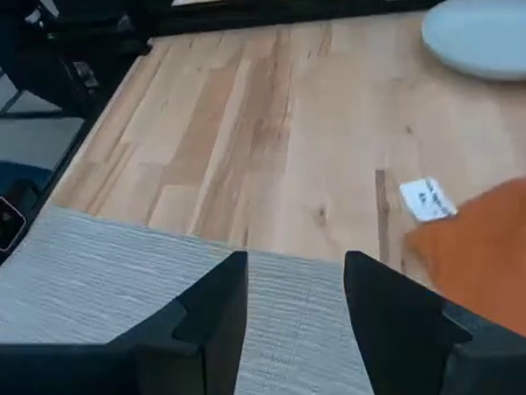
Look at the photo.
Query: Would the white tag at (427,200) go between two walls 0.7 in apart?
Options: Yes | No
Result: No
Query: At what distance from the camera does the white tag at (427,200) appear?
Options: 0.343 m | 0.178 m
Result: 0.343 m
